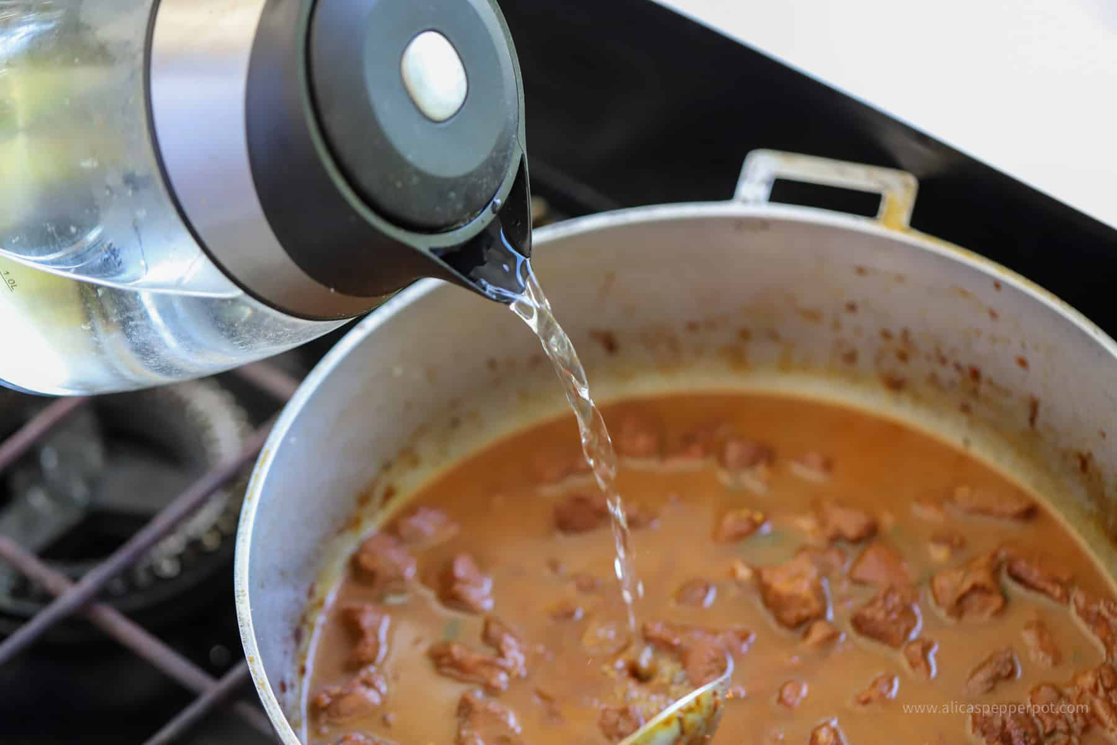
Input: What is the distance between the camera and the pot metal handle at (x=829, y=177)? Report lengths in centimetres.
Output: It's 71.2 centimetres away.
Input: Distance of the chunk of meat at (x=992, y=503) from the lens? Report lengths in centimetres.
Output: 72.1 centimetres, roughly.
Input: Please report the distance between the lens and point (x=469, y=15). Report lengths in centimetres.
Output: Looks like 52.3 centimetres.
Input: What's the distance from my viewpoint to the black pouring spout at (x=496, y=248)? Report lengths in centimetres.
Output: About 55.3 centimetres from the camera.
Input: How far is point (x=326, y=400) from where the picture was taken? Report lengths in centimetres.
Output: Roughly 69.1 centimetres from the viewpoint.
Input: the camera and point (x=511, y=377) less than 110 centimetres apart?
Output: yes
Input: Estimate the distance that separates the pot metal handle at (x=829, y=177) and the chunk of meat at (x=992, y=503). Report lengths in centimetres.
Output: Roughly 15.4 centimetres in a straight line.
